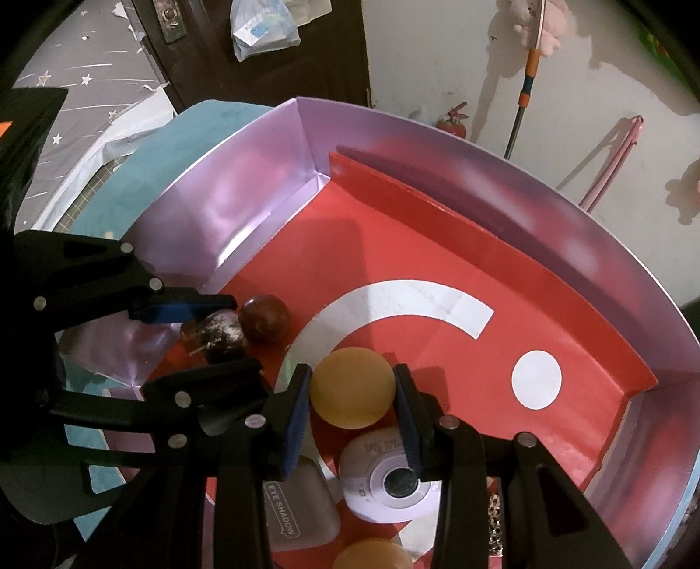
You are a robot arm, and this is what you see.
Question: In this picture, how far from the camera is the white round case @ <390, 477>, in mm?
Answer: About 90 mm.

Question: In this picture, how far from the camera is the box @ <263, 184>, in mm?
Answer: About 156 mm.

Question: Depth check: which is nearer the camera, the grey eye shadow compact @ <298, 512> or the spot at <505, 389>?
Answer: The grey eye shadow compact @ <298, 512>.

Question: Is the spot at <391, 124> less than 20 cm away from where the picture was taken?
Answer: Yes.

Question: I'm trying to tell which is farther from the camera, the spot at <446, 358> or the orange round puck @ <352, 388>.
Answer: The spot at <446, 358>.

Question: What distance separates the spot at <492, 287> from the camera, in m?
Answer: About 0.13 m.

